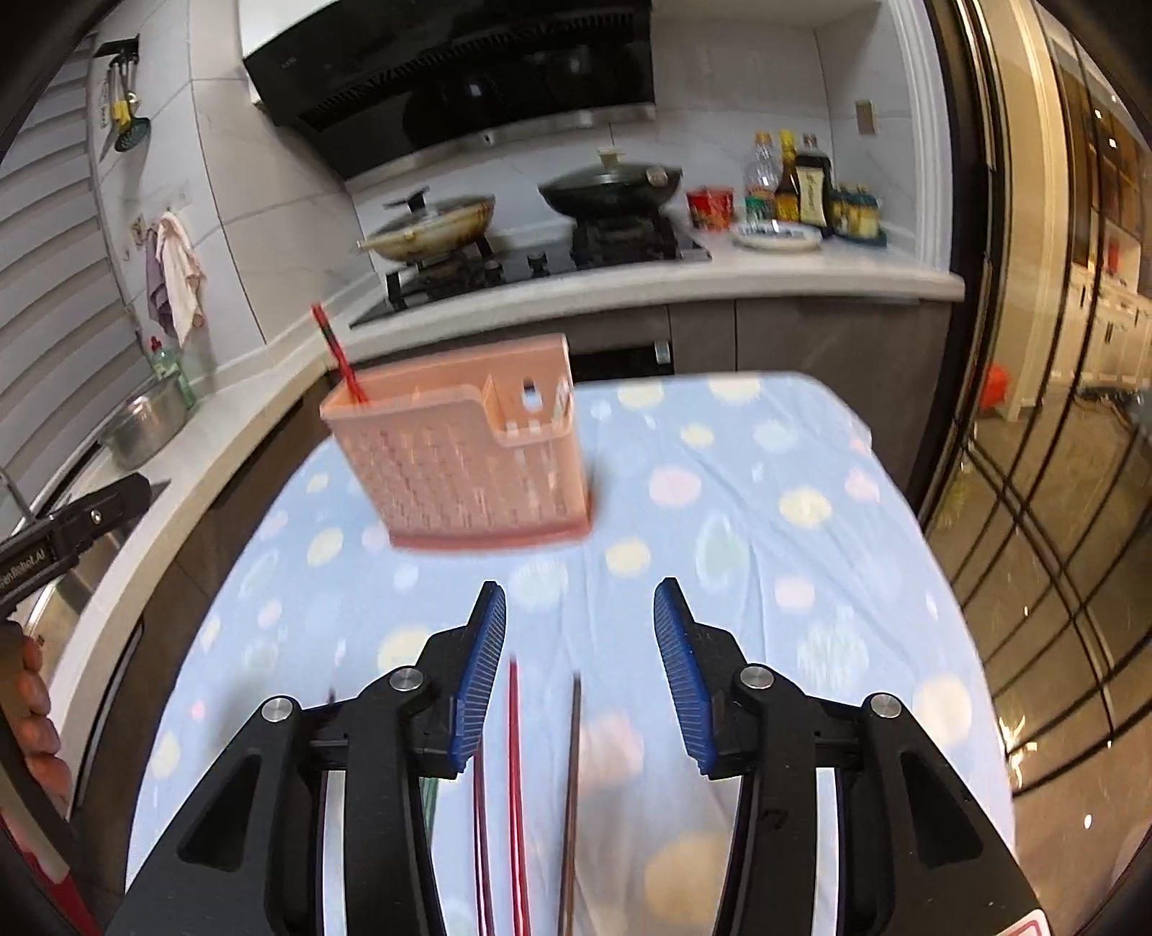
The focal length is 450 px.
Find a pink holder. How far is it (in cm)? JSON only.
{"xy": [461, 446], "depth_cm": 29.5}
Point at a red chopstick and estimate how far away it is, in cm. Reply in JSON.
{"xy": [358, 394], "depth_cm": 33.0}
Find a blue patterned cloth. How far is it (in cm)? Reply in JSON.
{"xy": [749, 489], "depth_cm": 36.3}
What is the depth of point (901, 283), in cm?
60.7
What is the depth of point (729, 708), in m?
0.071
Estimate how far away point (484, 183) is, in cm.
102.7
